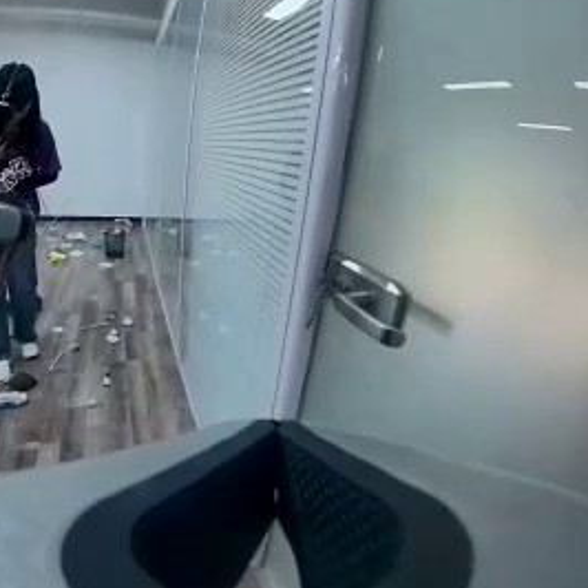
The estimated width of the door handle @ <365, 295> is 7.5 cm.
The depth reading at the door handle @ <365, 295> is 44.5 cm.
